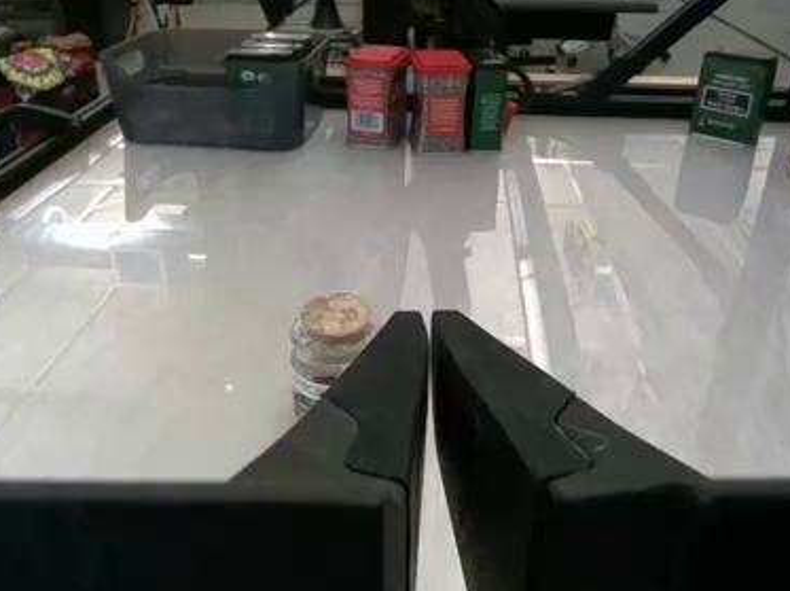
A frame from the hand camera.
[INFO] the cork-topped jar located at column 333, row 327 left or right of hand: left
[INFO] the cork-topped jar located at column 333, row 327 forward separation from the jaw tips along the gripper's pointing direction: 15 cm
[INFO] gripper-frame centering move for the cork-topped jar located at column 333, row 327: 2 cm left, 8 cm down
